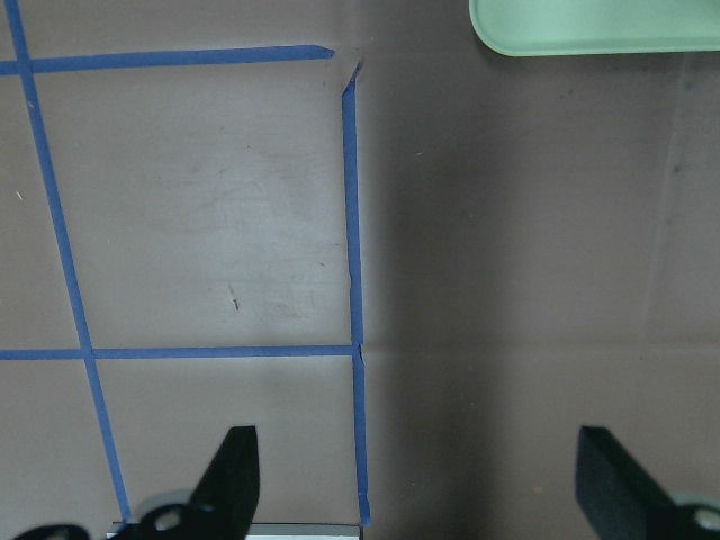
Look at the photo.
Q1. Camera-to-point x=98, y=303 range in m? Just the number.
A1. 0.441

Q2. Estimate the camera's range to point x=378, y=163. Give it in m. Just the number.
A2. 0.395

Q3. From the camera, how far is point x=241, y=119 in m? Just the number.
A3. 0.389

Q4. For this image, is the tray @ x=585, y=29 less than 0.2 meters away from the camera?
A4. No.

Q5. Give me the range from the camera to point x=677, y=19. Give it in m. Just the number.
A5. 0.353

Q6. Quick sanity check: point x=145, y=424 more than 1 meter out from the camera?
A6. No.

